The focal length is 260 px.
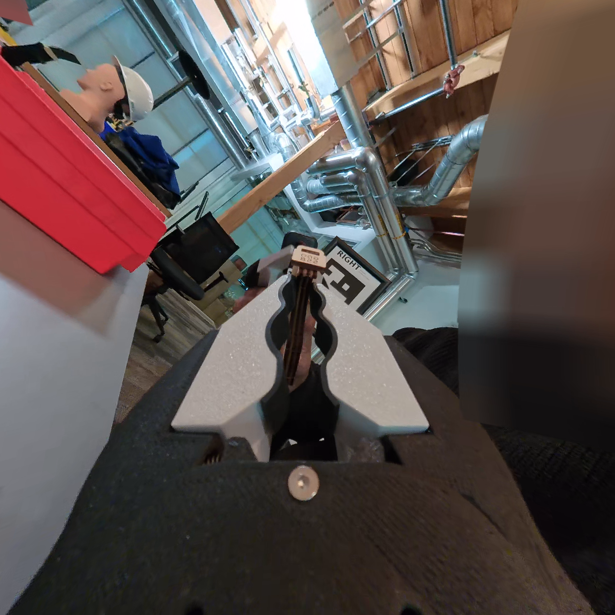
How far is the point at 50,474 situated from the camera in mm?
120

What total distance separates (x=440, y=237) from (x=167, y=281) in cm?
329.1

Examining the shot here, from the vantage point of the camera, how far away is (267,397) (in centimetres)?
7.1

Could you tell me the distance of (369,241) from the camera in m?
3.424

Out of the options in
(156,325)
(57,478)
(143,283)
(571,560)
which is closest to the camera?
(57,478)

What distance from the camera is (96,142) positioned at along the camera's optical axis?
1238 millimetres

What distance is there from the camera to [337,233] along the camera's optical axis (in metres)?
4.080

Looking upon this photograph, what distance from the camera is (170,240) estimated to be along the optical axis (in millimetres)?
2216

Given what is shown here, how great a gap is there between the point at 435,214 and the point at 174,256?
274.1 cm

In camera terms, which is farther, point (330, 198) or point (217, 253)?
point (330, 198)

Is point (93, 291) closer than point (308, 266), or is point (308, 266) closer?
point (308, 266)

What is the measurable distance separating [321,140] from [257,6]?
2216 millimetres

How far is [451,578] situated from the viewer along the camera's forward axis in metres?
0.040

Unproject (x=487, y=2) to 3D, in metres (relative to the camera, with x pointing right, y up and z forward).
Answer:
(1.282, 2.172, 1.839)

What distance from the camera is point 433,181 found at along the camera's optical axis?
2.308 metres

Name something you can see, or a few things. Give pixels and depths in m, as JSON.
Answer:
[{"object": "red bin", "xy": [66, 186], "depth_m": 0.282}, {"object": "white table", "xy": [50, 382], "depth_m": 0.155}, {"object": "white hard hat", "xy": [136, 89], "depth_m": 1.340}]

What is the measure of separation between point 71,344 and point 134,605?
221mm

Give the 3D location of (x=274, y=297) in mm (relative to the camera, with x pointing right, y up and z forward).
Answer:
(-15, 4, 114)
